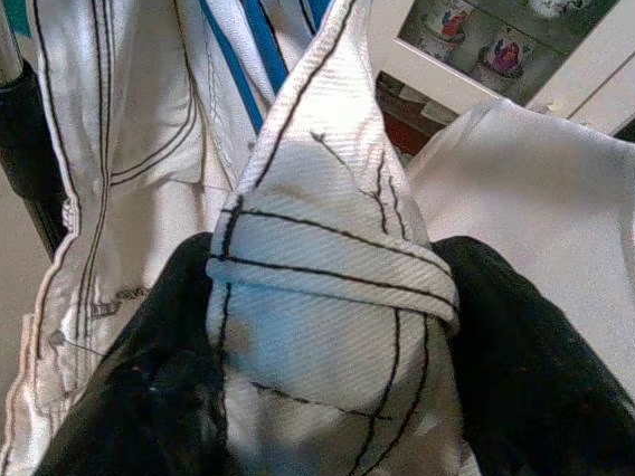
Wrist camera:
Tell me the distance from the viewpoint to the white garment near 324,298. Give it in centimeters. Just the number. Answer: 6.1
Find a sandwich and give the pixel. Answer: sandwich not found
